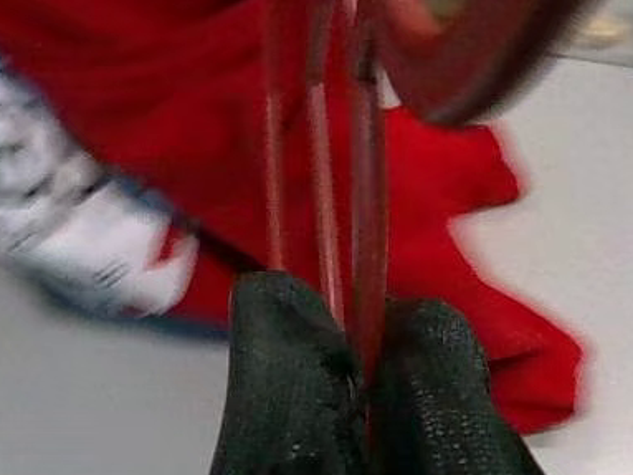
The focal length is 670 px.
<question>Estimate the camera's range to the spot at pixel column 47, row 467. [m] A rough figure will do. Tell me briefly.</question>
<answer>Its depth is about 0.25m.</answer>
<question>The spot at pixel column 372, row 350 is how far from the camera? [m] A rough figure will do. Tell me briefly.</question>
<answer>Around 0.08m.</answer>
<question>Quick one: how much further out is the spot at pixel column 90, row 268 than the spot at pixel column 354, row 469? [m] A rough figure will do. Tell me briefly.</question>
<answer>0.22m farther.</answer>
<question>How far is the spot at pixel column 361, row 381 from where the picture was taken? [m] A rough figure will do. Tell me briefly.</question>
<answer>Roughly 0.08m from the viewpoint.</answer>
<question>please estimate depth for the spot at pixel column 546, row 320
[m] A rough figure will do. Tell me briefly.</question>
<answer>Close to 0.33m.</answer>
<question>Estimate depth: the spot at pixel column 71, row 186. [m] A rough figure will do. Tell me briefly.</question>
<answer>Maybe 0.27m.</answer>
